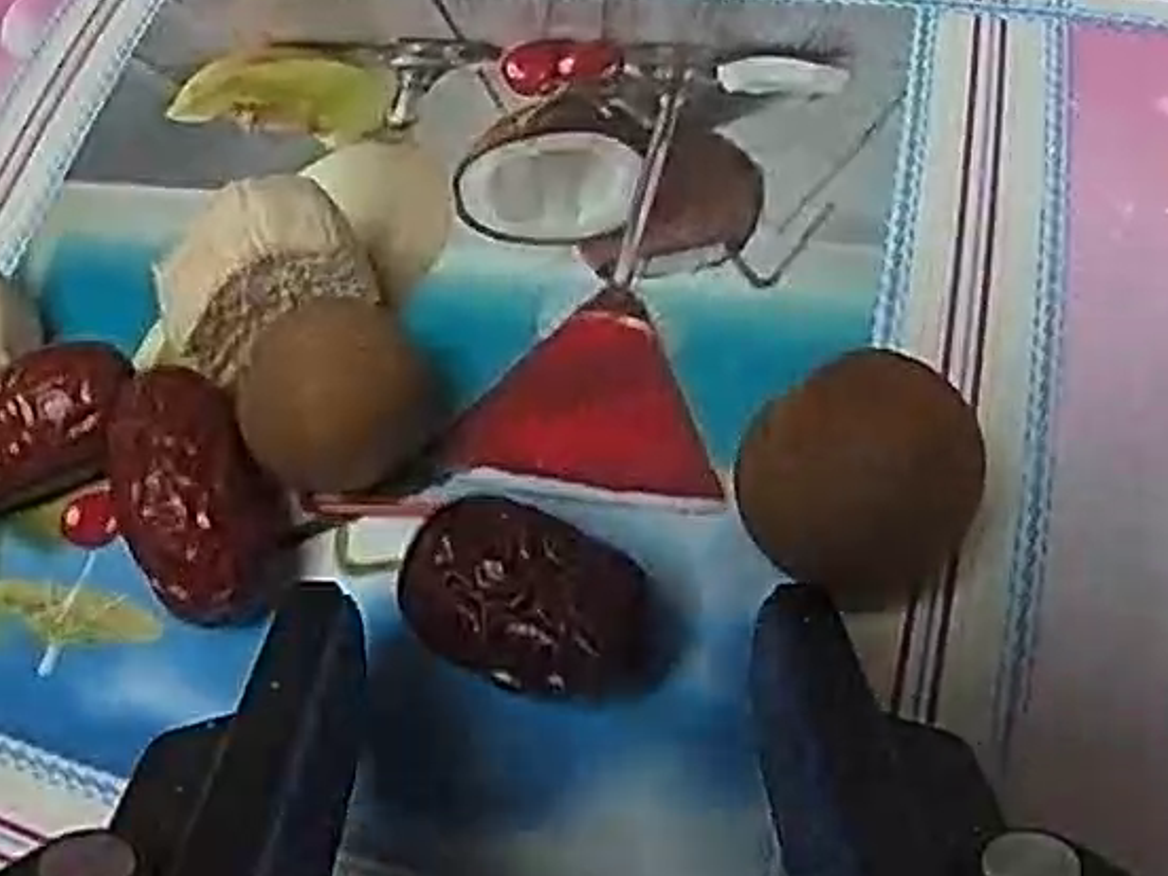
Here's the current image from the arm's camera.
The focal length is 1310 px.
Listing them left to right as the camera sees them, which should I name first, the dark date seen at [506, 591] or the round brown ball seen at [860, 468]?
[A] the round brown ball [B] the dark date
[B]
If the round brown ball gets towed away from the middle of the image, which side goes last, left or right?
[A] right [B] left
[B]
